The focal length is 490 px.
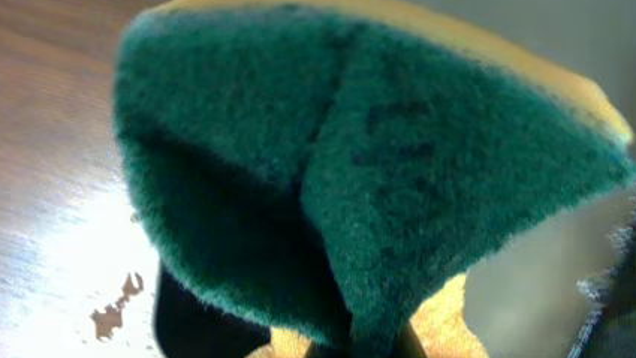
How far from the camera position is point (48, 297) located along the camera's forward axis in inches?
11.51

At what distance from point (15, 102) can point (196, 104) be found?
224 mm

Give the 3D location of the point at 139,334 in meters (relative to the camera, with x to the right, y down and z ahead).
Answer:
(-0.097, 0.086, 0.282)

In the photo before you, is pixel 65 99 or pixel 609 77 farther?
pixel 65 99

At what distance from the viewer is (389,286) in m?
0.08

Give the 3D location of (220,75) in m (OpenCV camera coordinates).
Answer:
(-0.015, -0.016, 0.075)

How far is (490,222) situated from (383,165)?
19mm

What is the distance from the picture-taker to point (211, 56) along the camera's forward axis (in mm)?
75

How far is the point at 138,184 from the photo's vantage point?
80mm

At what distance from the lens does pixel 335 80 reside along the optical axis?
74mm

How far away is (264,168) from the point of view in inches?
3.18

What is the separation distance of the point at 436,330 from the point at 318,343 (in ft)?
0.09

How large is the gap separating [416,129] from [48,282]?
0.28m

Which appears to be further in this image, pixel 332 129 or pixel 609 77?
pixel 609 77

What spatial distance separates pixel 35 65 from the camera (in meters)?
0.25

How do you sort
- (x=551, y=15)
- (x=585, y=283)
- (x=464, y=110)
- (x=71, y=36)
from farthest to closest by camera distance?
(x=71, y=36) → (x=585, y=283) → (x=551, y=15) → (x=464, y=110)

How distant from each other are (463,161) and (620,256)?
0.530 ft

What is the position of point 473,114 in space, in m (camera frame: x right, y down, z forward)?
(0.023, -0.010, 0.070)

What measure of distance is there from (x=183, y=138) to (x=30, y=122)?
217 mm

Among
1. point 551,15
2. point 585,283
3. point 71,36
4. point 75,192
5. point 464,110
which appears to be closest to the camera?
point 464,110

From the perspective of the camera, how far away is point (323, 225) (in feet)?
0.26

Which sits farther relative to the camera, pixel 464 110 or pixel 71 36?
pixel 71 36

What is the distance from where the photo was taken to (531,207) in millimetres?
71
